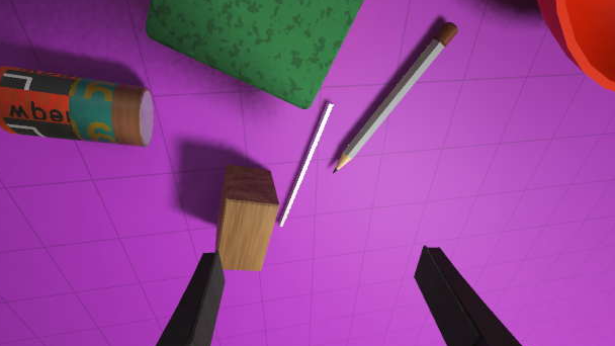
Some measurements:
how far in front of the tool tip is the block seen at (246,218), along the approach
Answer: About 1.3 inches.
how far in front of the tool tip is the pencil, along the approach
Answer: About 3.1 inches.
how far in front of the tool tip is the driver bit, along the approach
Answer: About 2.9 inches.
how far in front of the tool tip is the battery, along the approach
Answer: About 1.4 inches.
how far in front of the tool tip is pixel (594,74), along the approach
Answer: About 1.7 inches.
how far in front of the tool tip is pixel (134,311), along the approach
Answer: About 2.2 inches.
